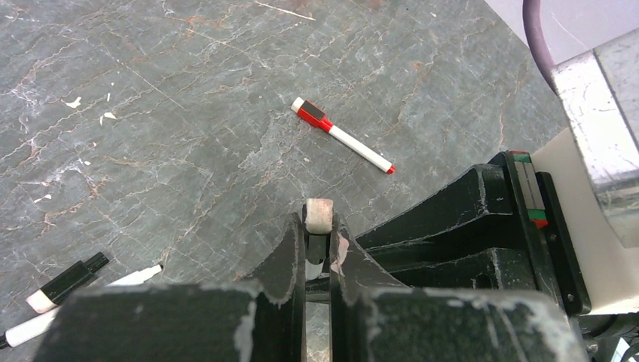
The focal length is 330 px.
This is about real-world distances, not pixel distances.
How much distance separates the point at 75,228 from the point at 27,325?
0.06m

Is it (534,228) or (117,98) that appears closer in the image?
(534,228)

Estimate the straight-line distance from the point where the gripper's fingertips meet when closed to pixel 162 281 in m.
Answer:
0.13

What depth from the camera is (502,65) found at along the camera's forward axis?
0.47m

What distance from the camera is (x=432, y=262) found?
135 millimetres

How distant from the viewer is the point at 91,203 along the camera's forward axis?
0.22m

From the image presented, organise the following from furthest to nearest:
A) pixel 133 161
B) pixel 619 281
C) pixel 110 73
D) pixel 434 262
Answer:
1. pixel 110 73
2. pixel 133 161
3. pixel 434 262
4. pixel 619 281

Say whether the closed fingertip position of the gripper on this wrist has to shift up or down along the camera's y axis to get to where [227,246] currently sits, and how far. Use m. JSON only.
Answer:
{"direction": "down", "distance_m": 0.028}

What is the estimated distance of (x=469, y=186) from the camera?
12.1cm

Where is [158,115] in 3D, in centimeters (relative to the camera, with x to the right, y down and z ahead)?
(-13.3, -5.3, 26.0)

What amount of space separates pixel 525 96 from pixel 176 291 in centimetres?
53.6

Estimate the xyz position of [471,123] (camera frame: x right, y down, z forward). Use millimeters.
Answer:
(177, -71, 391)

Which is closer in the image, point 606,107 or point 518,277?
point 606,107

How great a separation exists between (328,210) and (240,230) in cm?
14.1

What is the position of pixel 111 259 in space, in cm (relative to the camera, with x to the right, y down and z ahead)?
(-13.8, 5.0, 20.9)

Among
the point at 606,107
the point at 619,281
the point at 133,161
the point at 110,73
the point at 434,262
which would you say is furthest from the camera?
the point at 110,73

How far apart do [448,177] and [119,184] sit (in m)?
0.30

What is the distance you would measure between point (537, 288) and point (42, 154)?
0.950 feet

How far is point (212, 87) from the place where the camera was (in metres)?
0.29

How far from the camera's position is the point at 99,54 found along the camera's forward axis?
0.868ft

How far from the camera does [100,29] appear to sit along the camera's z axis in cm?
27.5

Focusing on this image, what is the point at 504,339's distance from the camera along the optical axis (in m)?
0.03

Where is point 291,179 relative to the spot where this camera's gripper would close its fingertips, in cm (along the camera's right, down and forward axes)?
(-2.6, -2.1, 12.8)

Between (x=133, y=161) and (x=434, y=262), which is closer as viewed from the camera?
(x=434, y=262)

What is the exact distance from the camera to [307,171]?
28.5cm

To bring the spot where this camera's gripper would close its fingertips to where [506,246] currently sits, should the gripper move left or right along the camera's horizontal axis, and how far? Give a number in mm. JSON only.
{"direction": "right", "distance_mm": 66}

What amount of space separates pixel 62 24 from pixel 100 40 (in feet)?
0.10
